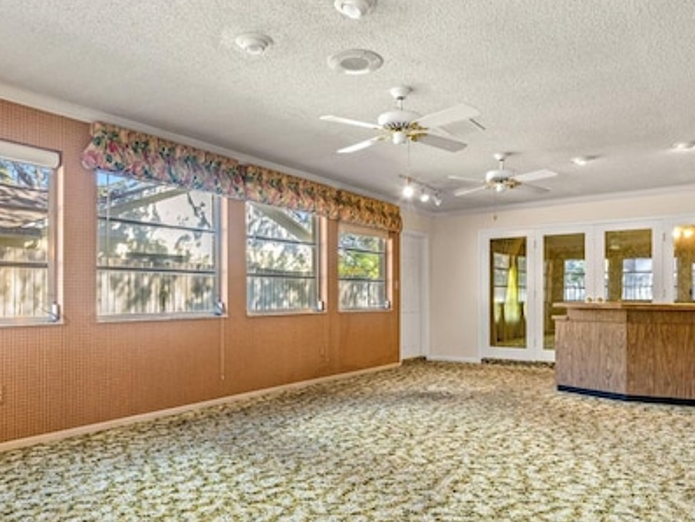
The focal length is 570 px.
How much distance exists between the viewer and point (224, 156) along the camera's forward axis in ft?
18.4

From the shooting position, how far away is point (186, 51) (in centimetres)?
350

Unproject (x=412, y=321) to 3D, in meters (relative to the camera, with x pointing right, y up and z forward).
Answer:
(1.05, -0.99, 9.12)

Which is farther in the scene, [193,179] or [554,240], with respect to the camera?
[554,240]

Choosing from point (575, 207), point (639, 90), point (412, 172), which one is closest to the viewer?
point (639, 90)

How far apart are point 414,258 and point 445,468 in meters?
6.09

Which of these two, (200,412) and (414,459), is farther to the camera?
(200,412)

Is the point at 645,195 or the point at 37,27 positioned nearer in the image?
the point at 37,27

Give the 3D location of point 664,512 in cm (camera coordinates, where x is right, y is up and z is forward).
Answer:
(152, -120, 265)

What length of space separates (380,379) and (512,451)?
11.3 ft

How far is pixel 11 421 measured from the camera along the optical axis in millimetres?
3877

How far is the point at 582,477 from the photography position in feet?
10.4

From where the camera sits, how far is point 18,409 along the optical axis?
3924mm

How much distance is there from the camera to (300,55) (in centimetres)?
354

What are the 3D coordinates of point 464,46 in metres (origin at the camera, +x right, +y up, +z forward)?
(0.69, 1.26, 3.44)

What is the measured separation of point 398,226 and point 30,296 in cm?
525

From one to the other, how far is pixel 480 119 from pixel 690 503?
3195 millimetres

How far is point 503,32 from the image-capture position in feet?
10.7

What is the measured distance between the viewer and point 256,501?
9.12 ft

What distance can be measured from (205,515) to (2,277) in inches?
98.1

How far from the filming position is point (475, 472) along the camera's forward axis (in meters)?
3.26

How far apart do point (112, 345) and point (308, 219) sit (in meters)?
2.97

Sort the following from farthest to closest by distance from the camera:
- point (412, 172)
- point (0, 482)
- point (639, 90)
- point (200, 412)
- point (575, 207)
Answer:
1. point (575, 207)
2. point (412, 172)
3. point (200, 412)
4. point (639, 90)
5. point (0, 482)
